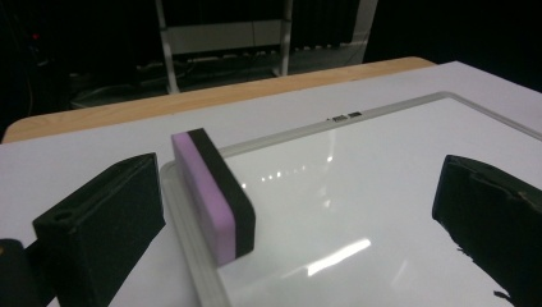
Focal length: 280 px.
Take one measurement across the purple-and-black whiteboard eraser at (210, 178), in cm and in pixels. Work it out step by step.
Actual span ≈ 10.8 cm
Edge pixels: (191, 130), (242, 255)
Span in the image = √((242 − 191)² + (255 − 130)²) = 135 px
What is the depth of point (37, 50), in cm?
137.1
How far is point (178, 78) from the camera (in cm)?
189.0
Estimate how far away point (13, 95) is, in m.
1.097
